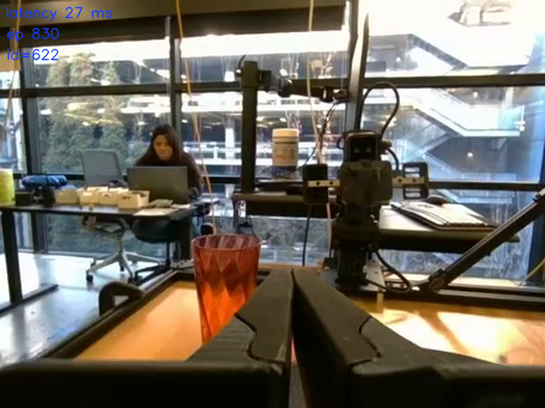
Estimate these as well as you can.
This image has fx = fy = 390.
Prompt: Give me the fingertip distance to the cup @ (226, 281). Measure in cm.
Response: 38.6 centimeters.

